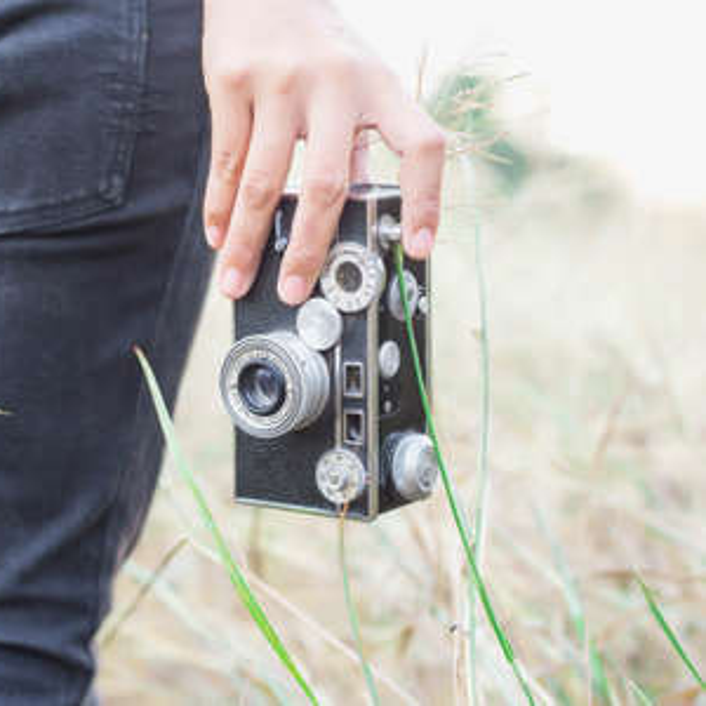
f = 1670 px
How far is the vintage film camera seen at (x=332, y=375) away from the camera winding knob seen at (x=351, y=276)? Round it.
About 4 centimeters.

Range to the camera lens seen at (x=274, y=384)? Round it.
About 67 centimeters.

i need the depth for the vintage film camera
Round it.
About 67 centimeters.

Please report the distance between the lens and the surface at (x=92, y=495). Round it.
About 71 centimeters.

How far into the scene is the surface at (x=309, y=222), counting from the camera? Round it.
About 62 centimeters.

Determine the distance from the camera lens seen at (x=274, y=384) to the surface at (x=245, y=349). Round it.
About 2 centimeters.

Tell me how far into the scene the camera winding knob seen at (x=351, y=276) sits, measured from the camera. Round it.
About 66 centimeters.

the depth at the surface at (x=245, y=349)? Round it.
About 68 centimeters.

